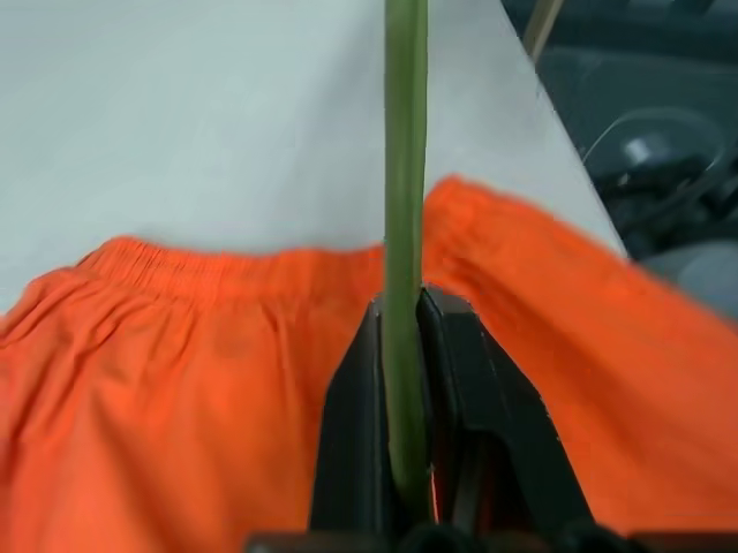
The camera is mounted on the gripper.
Query: How far away from the viewer does the shorts near (173, 381) sit? Report lengths in millimeters. If it isn't there, say none.
Result: 213 mm
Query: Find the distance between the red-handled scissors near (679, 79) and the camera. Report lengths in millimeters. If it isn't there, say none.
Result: none
Query: What distance is the point at (674, 222) from the camera at? Report lengths in millimeters.
Result: 857 mm
Query: What distance is the point at (17, 410) from the camera at? Report lengths in millimeters.
Result: 202 mm
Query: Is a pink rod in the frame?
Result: No
